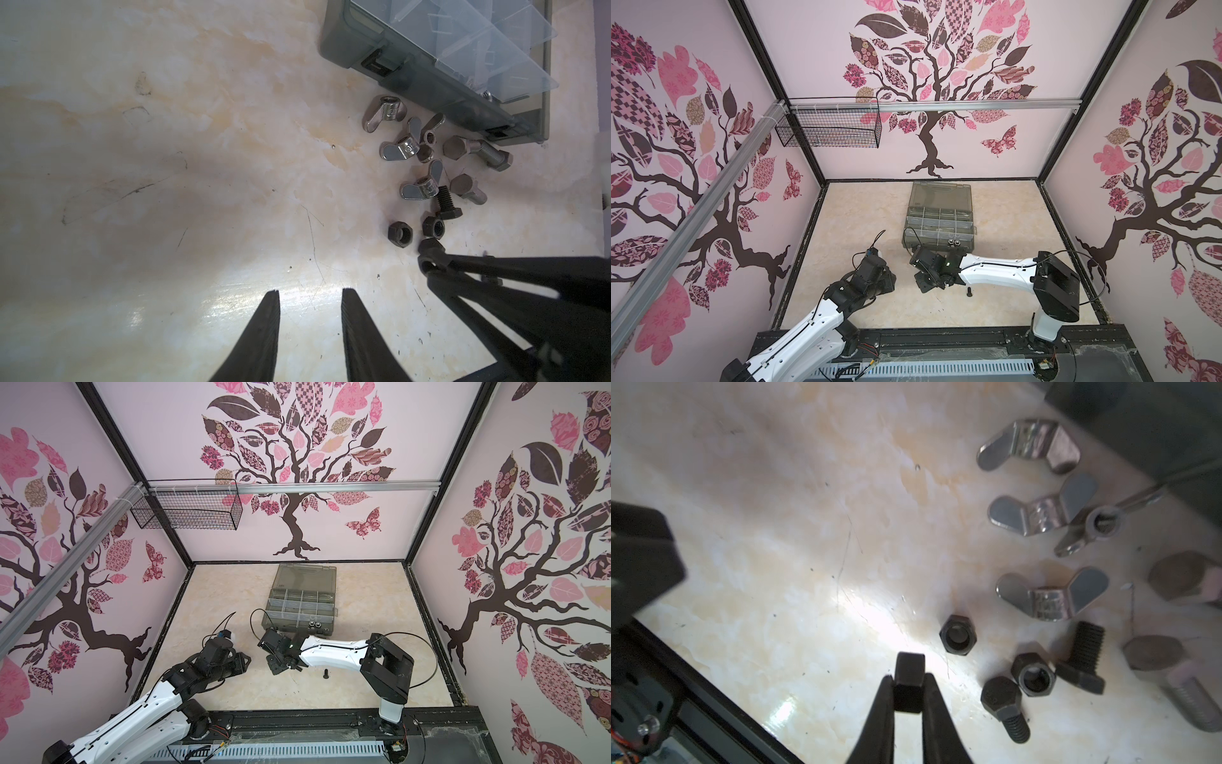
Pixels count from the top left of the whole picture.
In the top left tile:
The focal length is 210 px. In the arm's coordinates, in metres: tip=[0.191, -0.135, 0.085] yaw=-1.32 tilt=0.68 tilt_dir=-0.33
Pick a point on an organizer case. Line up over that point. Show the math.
Organizer case: pixel (430, 76)
Going straight down, the gripper lands at: (268, 263)
Error right in the picture ≈ 0.127 m
Error up in the picture ≈ 0.144 m
Picture right, in the arm's axes = (cos(yaw), sin(yaw)) = (cos(-1.32), sin(-1.32)) = (0.248, -0.969)
Picture up, in the arm's axes = (-sin(yaw), cos(yaw)) = (0.969, 0.248)
Move = error right × picture right + error up × picture up = 0.127 × (0.248, -0.969) + 0.144 × (0.969, 0.248) = (0.171, -0.087) m
New position = tip + move = (0.191, -0.135) + (0.171, -0.087) = (0.362, -0.222) m
Length of the move = √(0.171² + (-0.087)²) = 0.192 m
Lined up before the move (within 0.02 m)? 0.192 ≥ 0.02, so no
